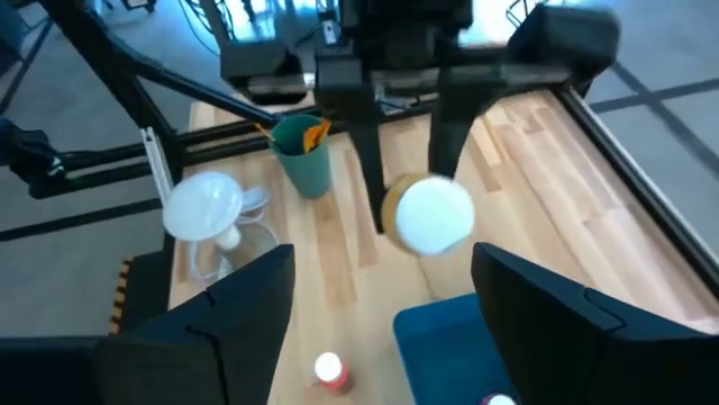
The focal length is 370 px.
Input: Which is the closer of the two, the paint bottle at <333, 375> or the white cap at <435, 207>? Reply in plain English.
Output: Between the paint bottle at <333, 375> and the white cap at <435, 207>, the one that comes first in depth is the white cap.
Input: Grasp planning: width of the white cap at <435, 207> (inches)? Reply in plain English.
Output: A grasp on the white cap at <435, 207> requires a jaw opening of about 1.0 in.
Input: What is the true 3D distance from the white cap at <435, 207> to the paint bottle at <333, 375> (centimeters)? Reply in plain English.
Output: distance from the white cap at <435, 207> to the paint bottle at <333, 375> is roughly 30.6 cm
